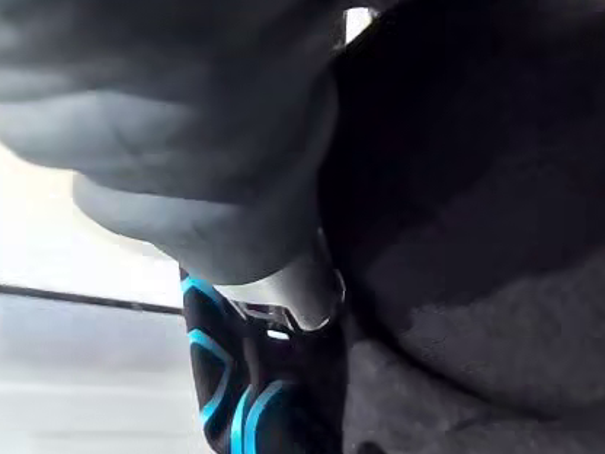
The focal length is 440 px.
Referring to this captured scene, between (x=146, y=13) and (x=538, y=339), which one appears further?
(x=538, y=339)

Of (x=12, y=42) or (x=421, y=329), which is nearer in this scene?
(x=12, y=42)

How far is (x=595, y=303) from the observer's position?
0.252 ft

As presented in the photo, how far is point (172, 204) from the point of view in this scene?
69 millimetres

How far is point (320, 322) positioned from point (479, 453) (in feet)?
0.133

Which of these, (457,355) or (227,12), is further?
(457,355)

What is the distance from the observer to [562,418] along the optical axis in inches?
3.00

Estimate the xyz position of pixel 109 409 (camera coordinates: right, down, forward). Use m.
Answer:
(-0.148, 0.141, 0.350)

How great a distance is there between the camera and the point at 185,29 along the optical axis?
0.052 meters

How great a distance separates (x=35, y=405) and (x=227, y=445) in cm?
30.8

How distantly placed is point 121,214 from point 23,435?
32.2 cm

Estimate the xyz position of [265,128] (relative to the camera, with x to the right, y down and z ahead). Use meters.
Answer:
(-0.005, -0.014, 0.064)

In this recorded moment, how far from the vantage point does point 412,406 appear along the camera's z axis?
0.086 metres

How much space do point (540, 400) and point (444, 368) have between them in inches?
0.73

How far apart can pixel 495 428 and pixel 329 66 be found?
2.86 inches

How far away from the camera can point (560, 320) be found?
0.079 m

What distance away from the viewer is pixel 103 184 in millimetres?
68

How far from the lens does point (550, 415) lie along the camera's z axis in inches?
3.03

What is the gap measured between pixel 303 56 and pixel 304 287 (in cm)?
4.3

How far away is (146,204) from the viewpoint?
7.0cm

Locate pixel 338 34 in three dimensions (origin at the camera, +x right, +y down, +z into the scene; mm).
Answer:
(6, -31, 70)
